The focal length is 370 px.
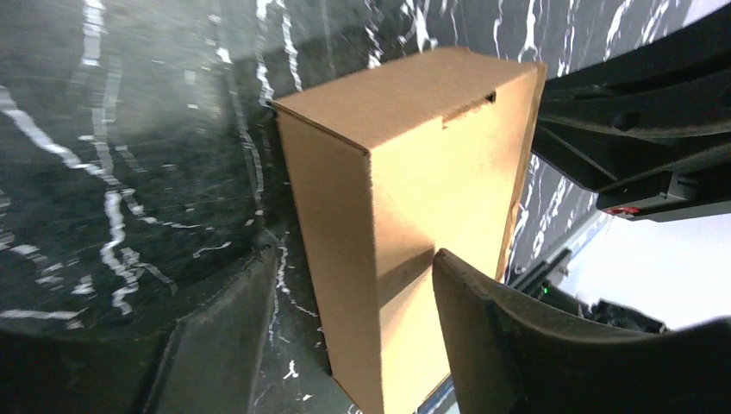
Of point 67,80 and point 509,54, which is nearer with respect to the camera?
point 67,80

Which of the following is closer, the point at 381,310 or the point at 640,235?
the point at 381,310

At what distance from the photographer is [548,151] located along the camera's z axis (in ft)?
0.662

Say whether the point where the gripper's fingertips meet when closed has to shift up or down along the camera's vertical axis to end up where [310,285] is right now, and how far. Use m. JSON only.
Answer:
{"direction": "down", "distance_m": 0.020}

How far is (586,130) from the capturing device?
179 millimetres

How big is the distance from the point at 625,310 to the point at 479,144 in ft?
1.364

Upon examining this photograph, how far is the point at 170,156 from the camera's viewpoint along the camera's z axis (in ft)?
0.380

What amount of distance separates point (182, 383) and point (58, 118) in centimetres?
7.3

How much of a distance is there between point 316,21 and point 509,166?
0.099 metres

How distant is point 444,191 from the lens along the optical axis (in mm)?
134

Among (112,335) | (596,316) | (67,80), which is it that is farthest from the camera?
(596,316)

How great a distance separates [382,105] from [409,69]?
39 millimetres

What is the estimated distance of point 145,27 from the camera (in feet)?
0.320

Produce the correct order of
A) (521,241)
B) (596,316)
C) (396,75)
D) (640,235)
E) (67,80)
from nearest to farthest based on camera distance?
(67,80) → (396,75) → (521,241) → (596,316) → (640,235)

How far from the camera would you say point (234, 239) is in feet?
0.475

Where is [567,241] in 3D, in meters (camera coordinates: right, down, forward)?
(0.300, 0.044, 0.531)

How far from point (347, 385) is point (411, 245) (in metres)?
0.124

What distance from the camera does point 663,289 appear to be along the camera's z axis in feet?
2.170

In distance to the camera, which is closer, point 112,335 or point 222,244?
point 112,335

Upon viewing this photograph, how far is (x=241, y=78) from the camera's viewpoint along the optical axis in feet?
0.395

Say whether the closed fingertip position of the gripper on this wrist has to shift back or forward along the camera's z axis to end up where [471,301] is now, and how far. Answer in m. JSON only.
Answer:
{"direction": "back", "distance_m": 0.046}

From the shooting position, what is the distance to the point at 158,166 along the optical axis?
0.114 m

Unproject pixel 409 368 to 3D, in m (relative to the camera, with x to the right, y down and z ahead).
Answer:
(0.025, 0.077, 0.182)

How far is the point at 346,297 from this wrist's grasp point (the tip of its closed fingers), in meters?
0.020

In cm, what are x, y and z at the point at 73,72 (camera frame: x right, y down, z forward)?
(-7.1, -3.4, 9.2)

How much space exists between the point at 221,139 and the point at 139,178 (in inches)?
1.11

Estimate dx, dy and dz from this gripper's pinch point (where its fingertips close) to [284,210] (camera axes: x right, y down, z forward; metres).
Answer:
(-0.029, -0.018, 0.006)
